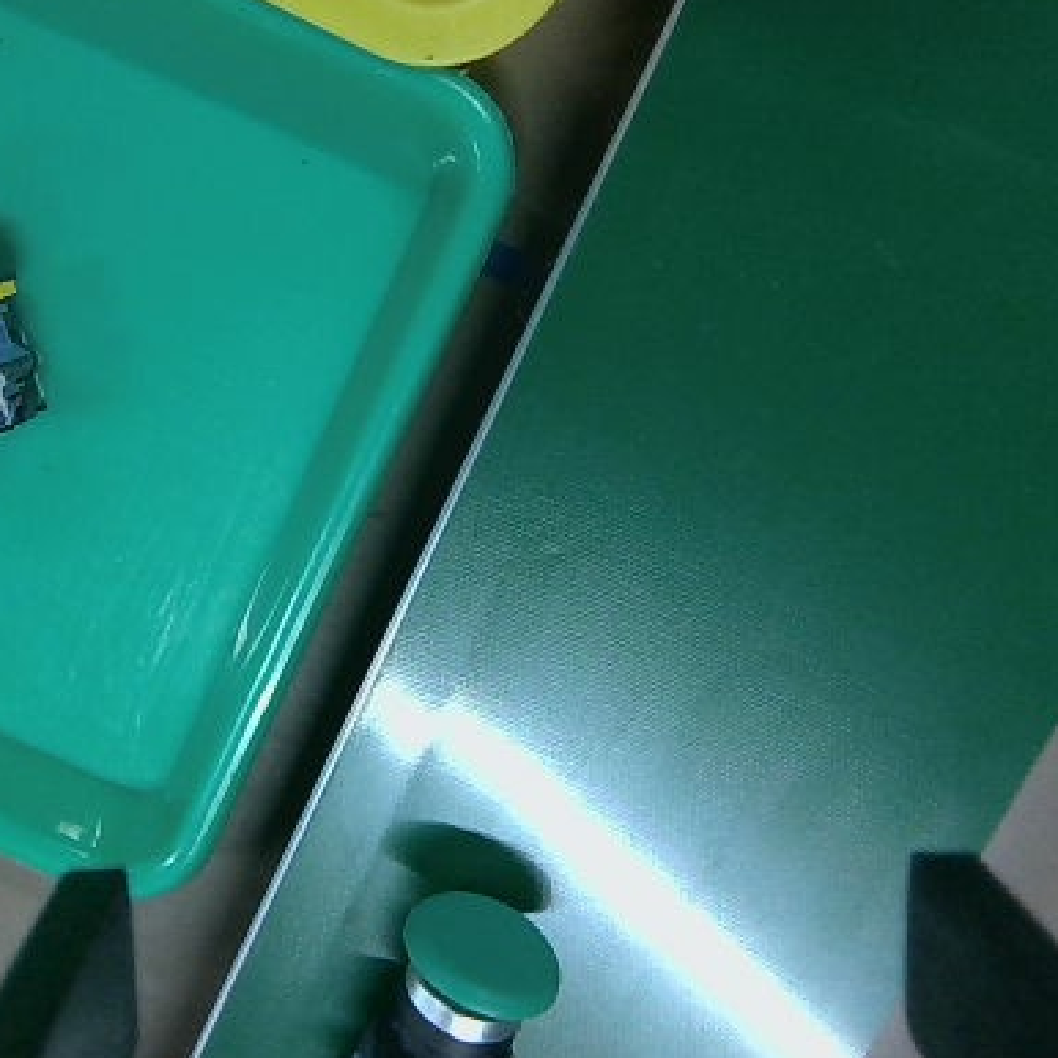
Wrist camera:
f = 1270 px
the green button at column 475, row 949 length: 3.8 centimeters
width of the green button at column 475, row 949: 2.6 centimeters
